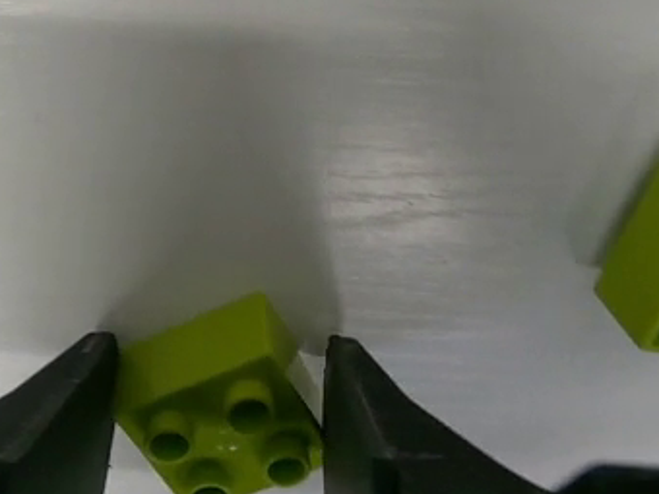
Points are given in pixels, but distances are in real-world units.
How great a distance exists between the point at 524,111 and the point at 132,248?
0.073m

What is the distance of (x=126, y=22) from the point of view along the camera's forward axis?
4.55 inches

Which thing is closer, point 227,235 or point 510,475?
point 510,475

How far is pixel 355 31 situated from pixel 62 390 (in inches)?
2.82

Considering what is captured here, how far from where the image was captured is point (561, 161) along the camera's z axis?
0.466 ft

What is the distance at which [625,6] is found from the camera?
129mm

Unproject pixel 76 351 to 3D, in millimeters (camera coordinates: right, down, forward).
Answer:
(-44, 18, 128)

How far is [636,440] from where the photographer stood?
0.184 m

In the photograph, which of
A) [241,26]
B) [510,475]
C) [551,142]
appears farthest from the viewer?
[551,142]

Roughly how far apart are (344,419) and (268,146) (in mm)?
52

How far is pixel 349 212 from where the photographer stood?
140 millimetres

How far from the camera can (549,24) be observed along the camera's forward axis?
12.8 centimetres

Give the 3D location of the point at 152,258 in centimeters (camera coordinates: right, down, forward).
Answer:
(-3.3, 0.2, 13.8)

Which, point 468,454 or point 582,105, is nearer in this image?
point 468,454

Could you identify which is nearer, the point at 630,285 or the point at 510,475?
the point at 510,475

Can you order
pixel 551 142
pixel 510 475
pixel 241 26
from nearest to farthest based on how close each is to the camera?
pixel 510 475, pixel 241 26, pixel 551 142

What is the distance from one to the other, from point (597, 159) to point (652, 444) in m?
0.080

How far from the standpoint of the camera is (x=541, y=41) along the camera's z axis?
13.0cm

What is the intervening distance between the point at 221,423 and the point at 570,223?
7.5 centimetres

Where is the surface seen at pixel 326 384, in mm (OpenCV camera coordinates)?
(-1, 21, 114)

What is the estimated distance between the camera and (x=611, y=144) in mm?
142

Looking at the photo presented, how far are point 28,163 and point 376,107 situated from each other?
2.35 inches

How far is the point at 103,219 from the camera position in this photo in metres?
0.132
